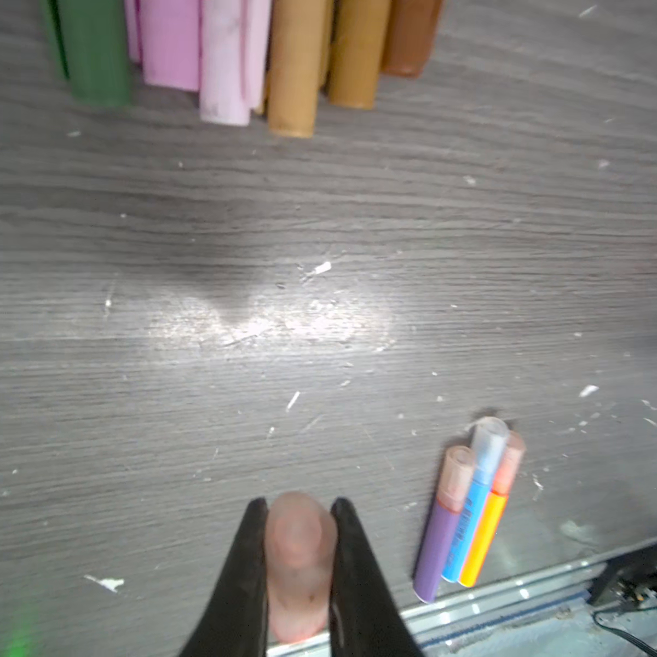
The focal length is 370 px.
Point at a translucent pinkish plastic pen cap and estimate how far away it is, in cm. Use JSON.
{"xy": [460, 461], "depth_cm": 19.7}
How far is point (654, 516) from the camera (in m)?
0.337
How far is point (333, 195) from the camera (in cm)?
12.1
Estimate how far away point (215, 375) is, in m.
0.140
